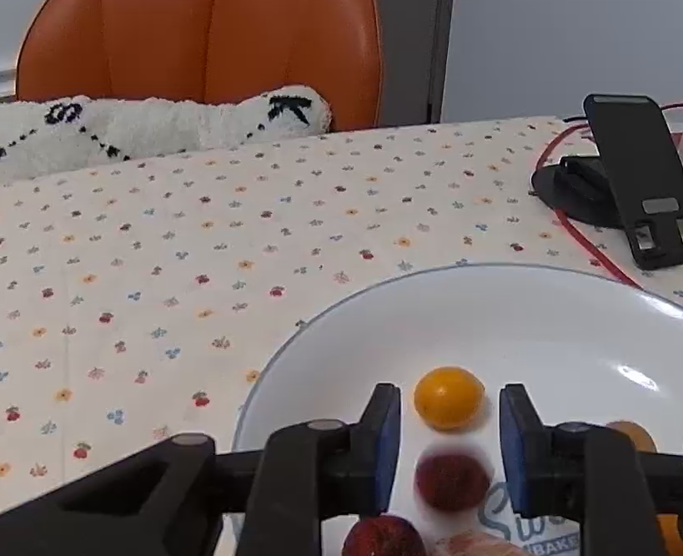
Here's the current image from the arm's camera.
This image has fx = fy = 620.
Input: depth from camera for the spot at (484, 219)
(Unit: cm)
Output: around 37.4 cm
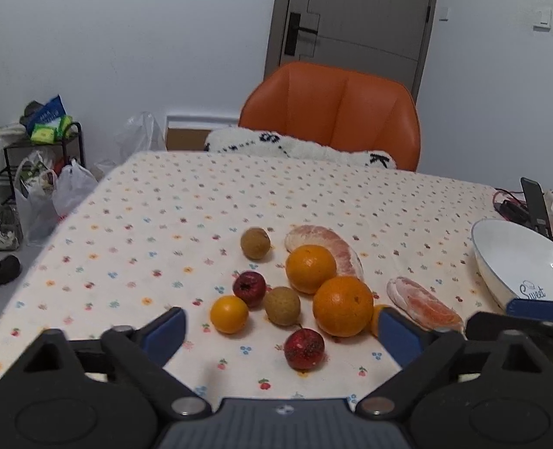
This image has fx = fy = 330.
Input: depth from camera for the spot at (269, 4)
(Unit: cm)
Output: around 136.0 cm
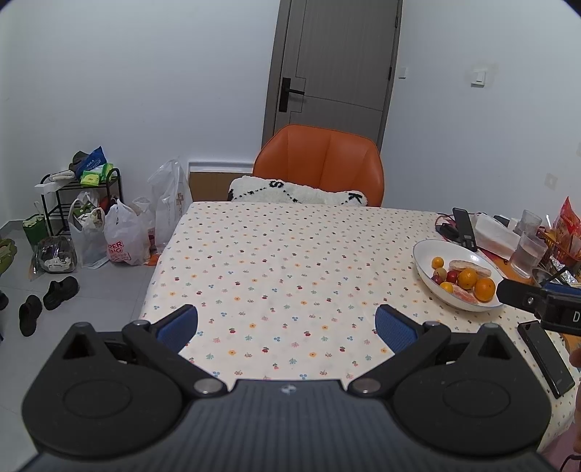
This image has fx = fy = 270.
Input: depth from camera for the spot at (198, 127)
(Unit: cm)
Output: around 158.1 cm
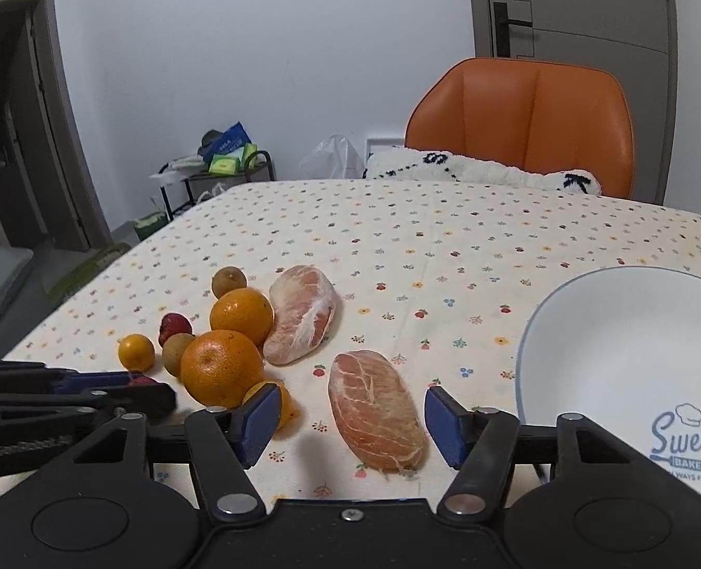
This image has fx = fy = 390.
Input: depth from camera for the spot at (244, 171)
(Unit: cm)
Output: around 172.1 cm
